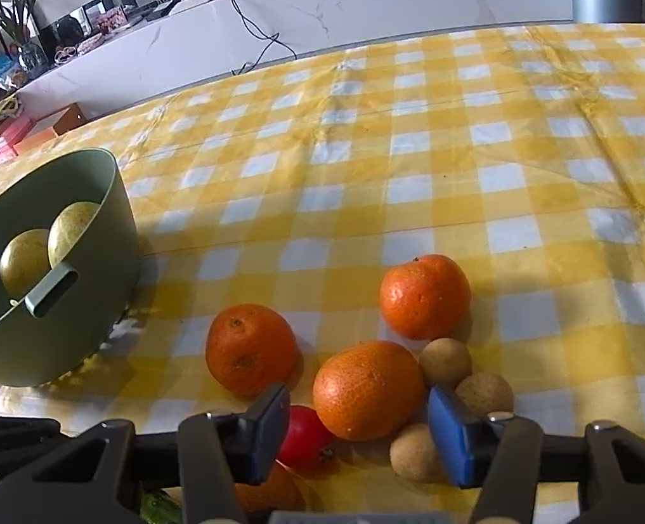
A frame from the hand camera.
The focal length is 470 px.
Could you check which is nearer to the camera, the surface at (471, 183) or the checked desk near (590, 210)? Return JSON. -> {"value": "checked desk near (590, 210)"}
Looking from the camera, how much further away is the surface at (175, 9) than the surface at (471, 170) (cm)? Return JSON. -> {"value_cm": 131.2}
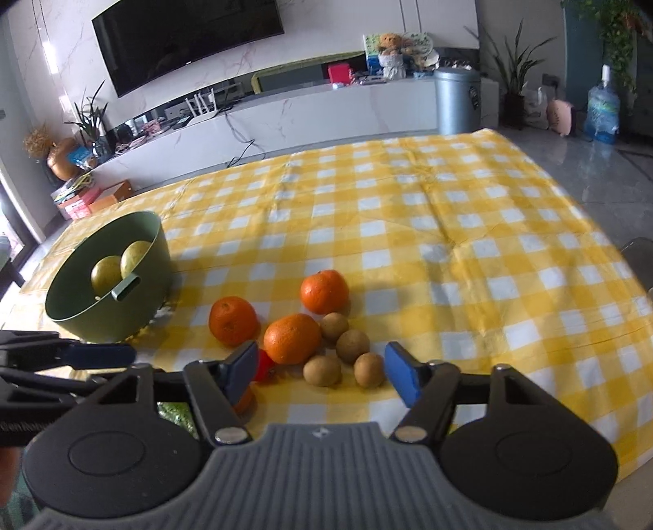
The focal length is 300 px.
Could you check which is nearer to the camera, the checked tablecloth near (449, 228) or the metal bin near (457, 100)? Return JSON. -> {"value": "checked tablecloth"}
Looking from the camera, how much further away is the white TV bench near (327, 110) than the brown fruits near (353, 345) (cm)? Return JSON. -> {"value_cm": 130.6}
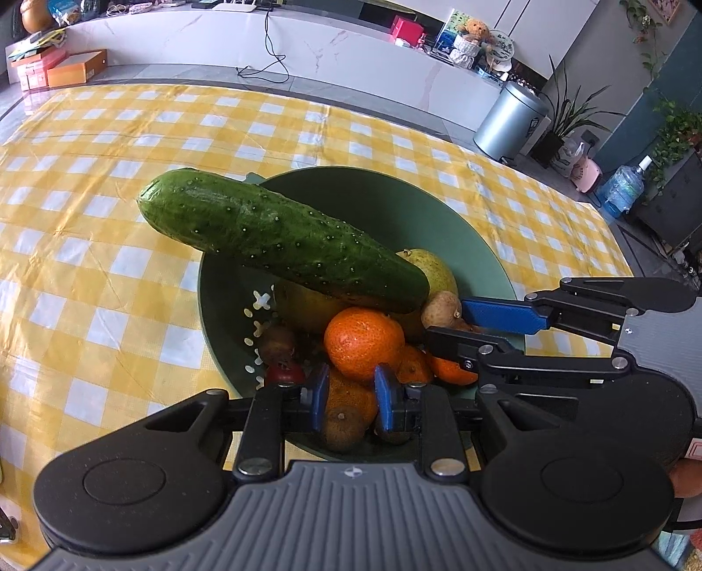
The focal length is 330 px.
Could you check which is nearer to the camera, the cucumber near (281, 240) or the yellow checked tablecloth near (110, 264)? Return JSON. -> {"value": "cucumber"}
Looking from the camera, how much further away is the surface at (430, 96) than the surface at (547, 240) (cm)? Return JSON. -> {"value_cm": 100.9}
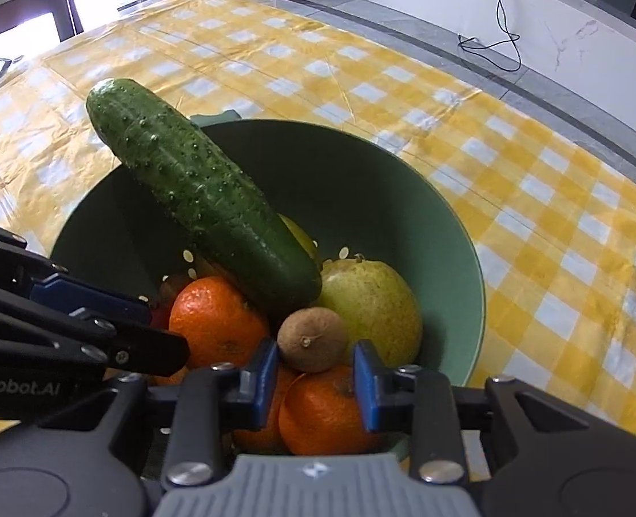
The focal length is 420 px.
Could you check which is nearer to the camera, the surface at (157, 398) or the brown kiwi near (312, 339)? Return JSON. -> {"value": "surface at (157, 398)"}
